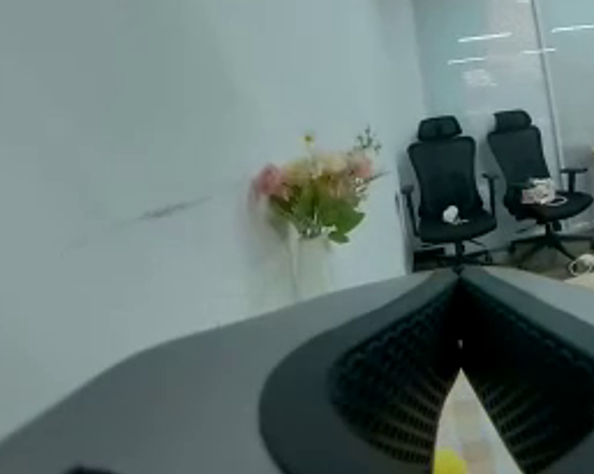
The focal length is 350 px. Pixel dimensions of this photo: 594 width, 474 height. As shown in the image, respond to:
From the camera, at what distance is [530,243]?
91.18 inches

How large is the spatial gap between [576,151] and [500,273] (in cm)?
304.5

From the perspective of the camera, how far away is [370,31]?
1771 millimetres

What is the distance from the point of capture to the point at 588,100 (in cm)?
198.4

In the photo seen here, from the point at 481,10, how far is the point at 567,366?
9.898 ft

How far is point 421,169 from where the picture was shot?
2.385 m

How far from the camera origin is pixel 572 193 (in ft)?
6.500

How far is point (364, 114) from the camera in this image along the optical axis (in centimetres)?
136.0

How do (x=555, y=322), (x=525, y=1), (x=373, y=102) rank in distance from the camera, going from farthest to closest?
(x=525, y=1) → (x=373, y=102) → (x=555, y=322)

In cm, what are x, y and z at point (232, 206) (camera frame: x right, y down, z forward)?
(-7.8, -3.4, 45.1)

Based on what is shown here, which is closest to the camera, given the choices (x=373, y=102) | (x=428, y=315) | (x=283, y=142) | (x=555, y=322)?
(x=555, y=322)

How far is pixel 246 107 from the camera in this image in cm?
48.3

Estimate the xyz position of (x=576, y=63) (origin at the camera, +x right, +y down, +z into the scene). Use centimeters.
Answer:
(219.2, -129.1, 192.0)

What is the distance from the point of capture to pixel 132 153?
302mm

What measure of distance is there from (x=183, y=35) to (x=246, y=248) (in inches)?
10.17

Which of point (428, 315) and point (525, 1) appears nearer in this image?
point (428, 315)

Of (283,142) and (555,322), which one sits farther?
(283,142)

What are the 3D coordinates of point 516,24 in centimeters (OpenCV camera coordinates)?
(167.2, -164.6, 201.4)

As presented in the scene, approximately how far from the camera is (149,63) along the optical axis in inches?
12.10

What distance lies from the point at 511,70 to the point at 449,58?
541mm

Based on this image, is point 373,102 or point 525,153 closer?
point 373,102

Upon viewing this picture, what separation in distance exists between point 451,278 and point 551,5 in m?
3.164

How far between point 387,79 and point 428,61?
42.5 cm
